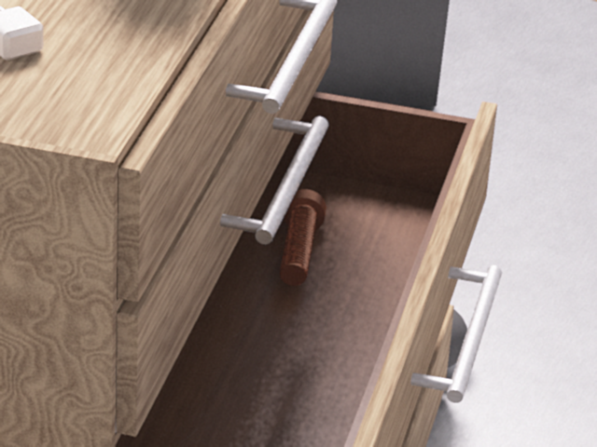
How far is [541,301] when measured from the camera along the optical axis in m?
1.874

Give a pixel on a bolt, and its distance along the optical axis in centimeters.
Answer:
[300,235], 153.4 centimeters

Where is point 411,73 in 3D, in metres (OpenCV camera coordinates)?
(0.113, -0.150, 2.116)

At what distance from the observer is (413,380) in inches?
53.67

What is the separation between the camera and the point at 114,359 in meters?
1.186

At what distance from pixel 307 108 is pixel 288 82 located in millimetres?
333

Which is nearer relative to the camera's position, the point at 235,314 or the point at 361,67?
the point at 235,314

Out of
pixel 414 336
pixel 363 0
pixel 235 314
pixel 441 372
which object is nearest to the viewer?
pixel 414 336

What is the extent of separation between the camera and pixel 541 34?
230.8 centimetres

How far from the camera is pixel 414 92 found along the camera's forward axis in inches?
83.90

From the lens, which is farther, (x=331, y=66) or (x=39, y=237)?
(x=331, y=66)

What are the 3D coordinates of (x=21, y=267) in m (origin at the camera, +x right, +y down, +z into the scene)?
(-0.152, 0.024, 1.164)

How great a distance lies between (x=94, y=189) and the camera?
3.691ft

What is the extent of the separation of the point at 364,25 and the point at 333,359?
2.268ft

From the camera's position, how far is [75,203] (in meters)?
1.133

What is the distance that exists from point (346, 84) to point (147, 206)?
0.986m

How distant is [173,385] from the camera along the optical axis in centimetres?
141.6

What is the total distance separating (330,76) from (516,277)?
1.083ft
